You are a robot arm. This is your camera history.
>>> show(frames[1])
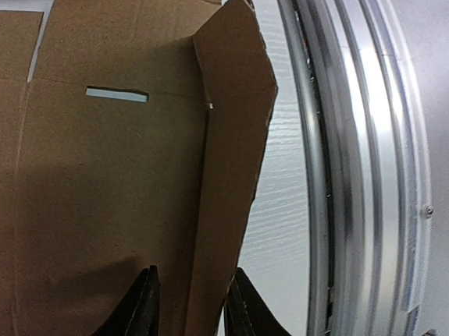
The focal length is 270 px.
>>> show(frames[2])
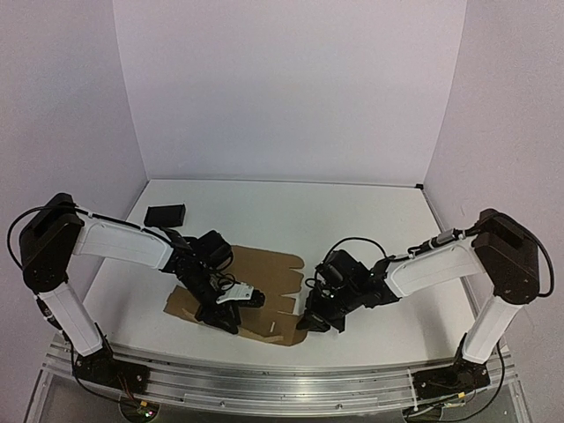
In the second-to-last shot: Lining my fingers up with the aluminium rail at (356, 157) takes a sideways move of 10 centimetres right.
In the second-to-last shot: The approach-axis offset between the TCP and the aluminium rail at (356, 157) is 6 centimetres.
